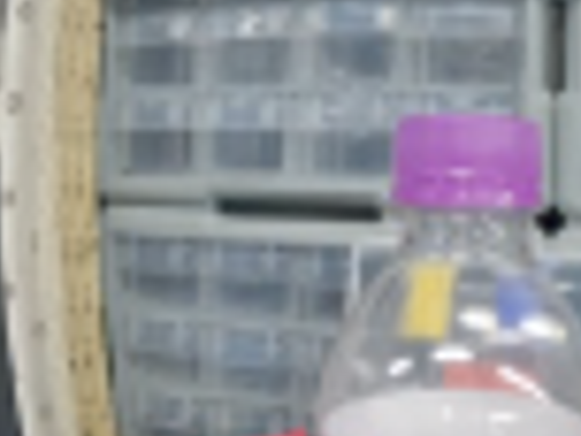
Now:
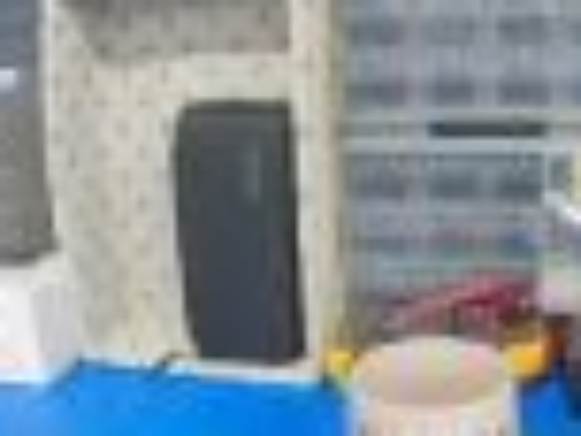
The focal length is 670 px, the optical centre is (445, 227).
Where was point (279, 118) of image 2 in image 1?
out of view
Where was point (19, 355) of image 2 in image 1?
out of view
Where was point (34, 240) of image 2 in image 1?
out of view
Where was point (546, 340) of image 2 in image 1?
out of view
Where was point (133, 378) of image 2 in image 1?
out of view
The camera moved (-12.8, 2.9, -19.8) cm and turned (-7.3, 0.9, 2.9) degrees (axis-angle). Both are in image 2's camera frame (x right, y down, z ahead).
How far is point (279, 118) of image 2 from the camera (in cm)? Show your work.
In image 1: out of view, so can't triangulate
Depth by eye ≈ 48.7 cm
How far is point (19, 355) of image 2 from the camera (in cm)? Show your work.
In image 1: out of view, so can't triangulate
Depth by eye ≈ 50.0 cm
